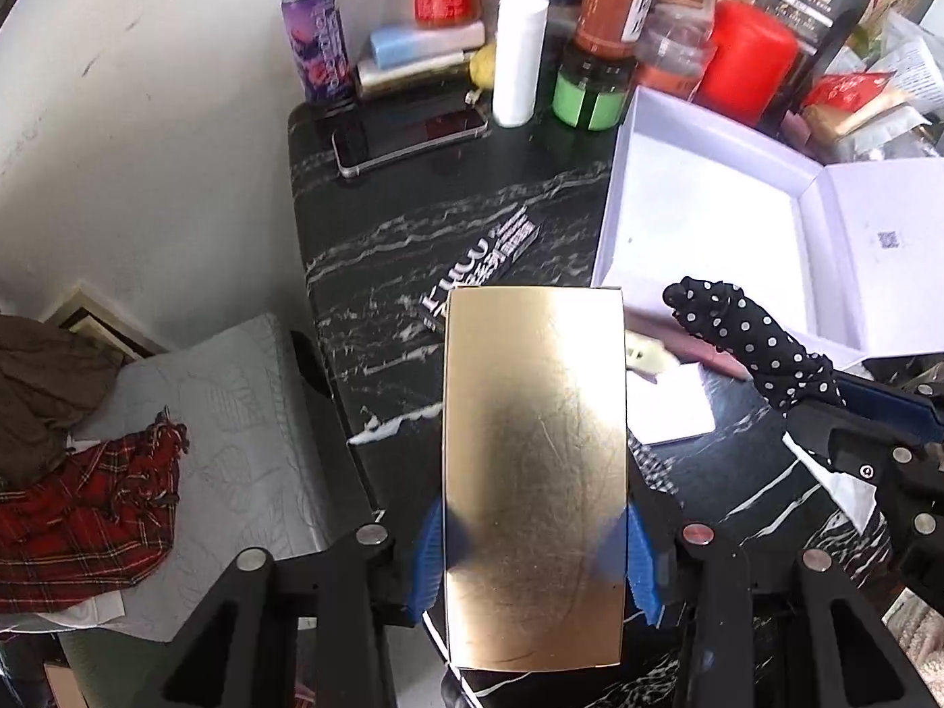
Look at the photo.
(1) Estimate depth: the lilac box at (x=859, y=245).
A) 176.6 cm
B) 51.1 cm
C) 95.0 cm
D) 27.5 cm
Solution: D
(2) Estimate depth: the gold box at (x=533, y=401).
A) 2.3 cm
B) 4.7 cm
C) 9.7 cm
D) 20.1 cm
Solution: C
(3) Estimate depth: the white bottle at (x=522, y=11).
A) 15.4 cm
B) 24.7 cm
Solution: B
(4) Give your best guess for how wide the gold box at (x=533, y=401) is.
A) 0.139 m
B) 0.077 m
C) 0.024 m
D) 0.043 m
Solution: D
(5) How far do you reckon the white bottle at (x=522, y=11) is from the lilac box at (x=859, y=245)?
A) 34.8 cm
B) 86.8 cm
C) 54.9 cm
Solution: A
